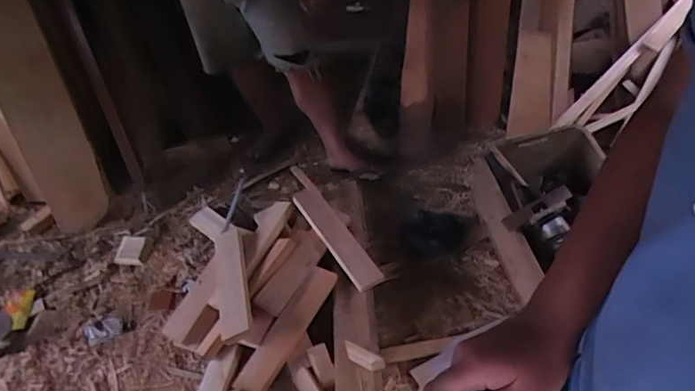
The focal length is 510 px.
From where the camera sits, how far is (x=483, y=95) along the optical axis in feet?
6.180

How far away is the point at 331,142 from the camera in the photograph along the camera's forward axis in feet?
6.733

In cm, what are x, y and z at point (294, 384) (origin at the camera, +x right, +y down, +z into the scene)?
(-14.1, 50.2, 136.2)

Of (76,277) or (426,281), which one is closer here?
(426,281)

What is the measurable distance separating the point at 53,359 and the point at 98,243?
434mm

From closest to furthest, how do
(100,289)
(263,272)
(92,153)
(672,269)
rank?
(672,269) → (263,272) → (100,289) → (92,153)

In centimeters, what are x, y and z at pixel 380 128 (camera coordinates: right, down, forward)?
(11.9, -23.8, 183.9)

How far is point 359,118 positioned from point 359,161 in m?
0.155

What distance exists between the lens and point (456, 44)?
1776 millimetres

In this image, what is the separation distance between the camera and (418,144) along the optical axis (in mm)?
1834

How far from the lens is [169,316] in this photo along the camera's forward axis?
1554mm

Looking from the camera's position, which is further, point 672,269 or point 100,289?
point 100,289

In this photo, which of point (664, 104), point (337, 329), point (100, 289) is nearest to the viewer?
point (664, 104)

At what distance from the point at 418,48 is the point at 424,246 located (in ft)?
2.110

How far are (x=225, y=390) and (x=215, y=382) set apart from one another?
0.064 m

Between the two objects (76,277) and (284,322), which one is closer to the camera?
(284,322)

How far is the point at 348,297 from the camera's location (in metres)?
1.449

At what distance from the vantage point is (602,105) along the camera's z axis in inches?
62.22

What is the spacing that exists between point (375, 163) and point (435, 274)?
1.629 ft

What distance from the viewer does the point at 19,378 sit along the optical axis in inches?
58.59

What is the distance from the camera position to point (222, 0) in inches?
73.12

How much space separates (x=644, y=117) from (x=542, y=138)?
0.968 metres

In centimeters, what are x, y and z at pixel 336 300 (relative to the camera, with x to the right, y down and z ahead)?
(-2.9, 29.8, 145.4)
